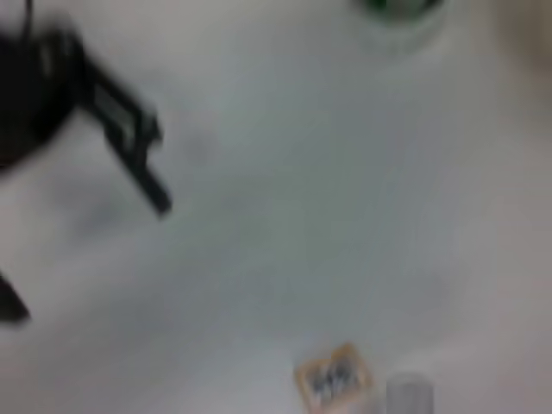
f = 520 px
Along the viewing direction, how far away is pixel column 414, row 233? ~0.272m
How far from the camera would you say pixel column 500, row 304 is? ~0.256m
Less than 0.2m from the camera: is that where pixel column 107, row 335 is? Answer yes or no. no
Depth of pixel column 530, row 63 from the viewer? ~0.291m
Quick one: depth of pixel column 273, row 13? ~0.319m
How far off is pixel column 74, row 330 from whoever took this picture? ~0.277m
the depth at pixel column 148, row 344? ~0.270m
